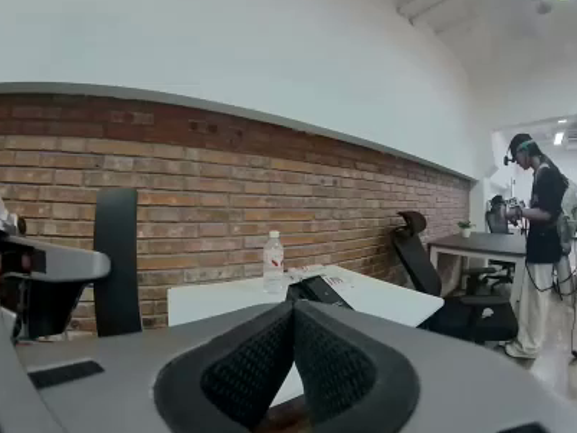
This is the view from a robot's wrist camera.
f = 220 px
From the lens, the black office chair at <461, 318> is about 100 centimeters away.
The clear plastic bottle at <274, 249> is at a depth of 74 centimeters.
